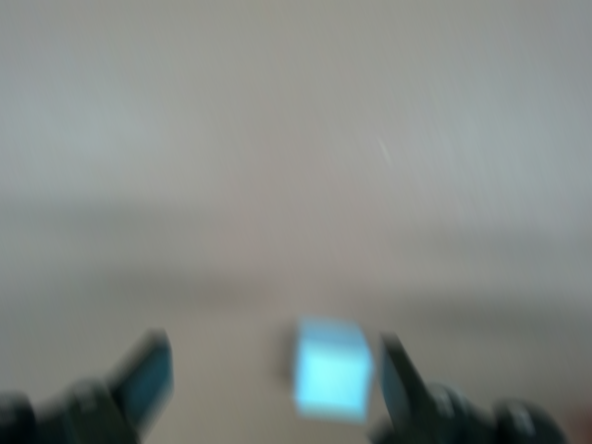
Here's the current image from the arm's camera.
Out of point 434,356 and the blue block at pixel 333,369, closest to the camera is the blue block at pixel 333,369.
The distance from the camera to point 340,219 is 356 millimeters.
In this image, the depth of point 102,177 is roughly 350 millimeters.
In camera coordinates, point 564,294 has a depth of 366 millimeters.
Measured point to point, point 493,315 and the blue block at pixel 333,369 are 180 millimeters apart.
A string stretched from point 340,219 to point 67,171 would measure 274 millimeters.
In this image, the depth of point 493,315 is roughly 368 millimeters.
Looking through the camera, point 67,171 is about 349 millimeters away.
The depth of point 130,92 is 342 millimeters.
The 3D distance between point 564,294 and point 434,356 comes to 148 millimeters.
